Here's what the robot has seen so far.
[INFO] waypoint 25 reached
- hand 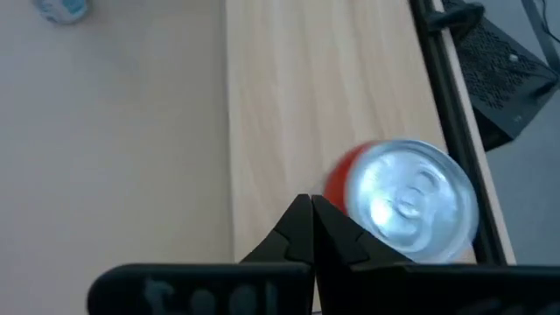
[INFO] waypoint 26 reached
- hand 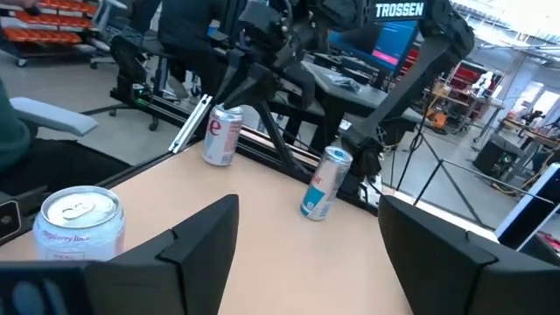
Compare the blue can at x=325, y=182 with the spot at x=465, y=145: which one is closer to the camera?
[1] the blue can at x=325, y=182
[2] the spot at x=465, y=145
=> [1]
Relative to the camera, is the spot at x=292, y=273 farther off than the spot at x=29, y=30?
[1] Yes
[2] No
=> [2]
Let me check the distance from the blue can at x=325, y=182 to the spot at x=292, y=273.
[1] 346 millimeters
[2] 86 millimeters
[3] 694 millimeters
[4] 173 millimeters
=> [4]
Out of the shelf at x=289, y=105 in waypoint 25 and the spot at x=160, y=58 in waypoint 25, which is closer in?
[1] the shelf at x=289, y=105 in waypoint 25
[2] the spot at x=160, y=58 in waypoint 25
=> [1]
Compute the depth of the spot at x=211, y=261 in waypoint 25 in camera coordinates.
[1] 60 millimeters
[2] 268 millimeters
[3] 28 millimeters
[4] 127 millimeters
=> [2]
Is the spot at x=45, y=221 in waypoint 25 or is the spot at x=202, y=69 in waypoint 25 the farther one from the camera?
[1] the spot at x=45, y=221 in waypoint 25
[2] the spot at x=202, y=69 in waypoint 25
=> [2]
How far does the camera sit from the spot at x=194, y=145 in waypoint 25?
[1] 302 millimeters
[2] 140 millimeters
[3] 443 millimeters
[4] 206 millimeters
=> [1]
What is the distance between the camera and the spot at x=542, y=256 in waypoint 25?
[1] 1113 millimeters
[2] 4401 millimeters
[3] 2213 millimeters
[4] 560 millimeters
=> [1]
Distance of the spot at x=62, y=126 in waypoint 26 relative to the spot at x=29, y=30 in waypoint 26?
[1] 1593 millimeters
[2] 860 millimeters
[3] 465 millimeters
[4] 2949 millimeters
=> [4]
